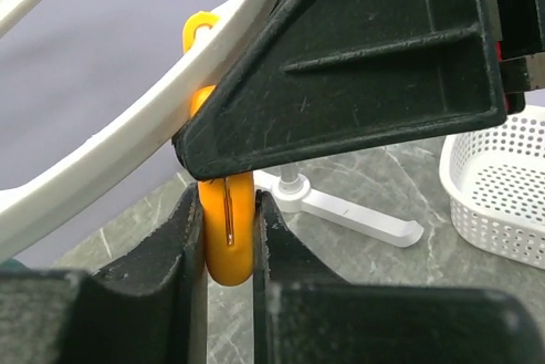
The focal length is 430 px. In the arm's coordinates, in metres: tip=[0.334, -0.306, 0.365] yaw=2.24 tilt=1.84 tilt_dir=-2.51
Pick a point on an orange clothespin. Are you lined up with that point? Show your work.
Orange clothespin: at (229, 238)
Spot straight below the gripper: (237, 197)
Gap right in the picture: about 0.000 m
Gap up in the picture: about -0.027 m
Picture right, in the arm's axes = (cos(yaw), sin(yaw)) = (cos(2.24), sin(2.24)) = (-0.620, 0.784)
Picture up, in the arm's axes = (-sin(yaw), cos(yaw)) = (-0.784, -0.620)
Move = gap right * picture right + gap up * picture up = 0.000 * (-0.620, 0.784) + (-0.027) * (-0.784, -0.620) = (0.021, 0.017) m
Target = tip + move = (0.334, -0.306) + (0.021, 0.017) = (0.355, -0.289) m
Distance to move = sqrt(0.021^2 + 0.017^2) = 0.027 m
Lined up (within 0.02 m)? 0.027 >= 0.02, so no
